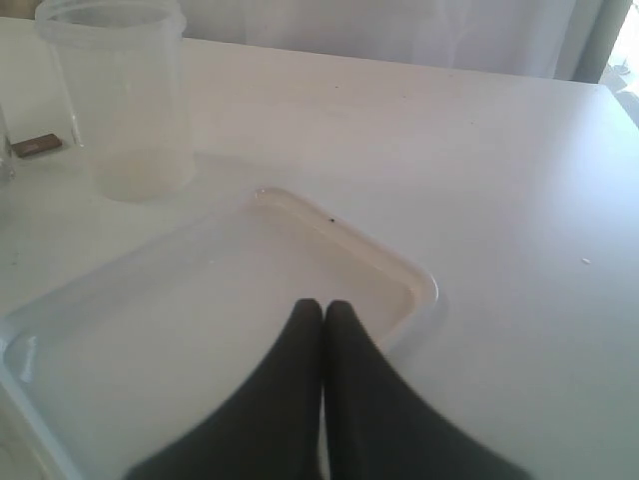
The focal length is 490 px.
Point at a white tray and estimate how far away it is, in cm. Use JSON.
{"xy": [121, 359], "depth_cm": 26.6}
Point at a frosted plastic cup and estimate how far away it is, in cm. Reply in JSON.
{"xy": [114, 47], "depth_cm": 29.9}
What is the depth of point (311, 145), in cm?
47.7
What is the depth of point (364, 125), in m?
0.523
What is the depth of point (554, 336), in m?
0.297
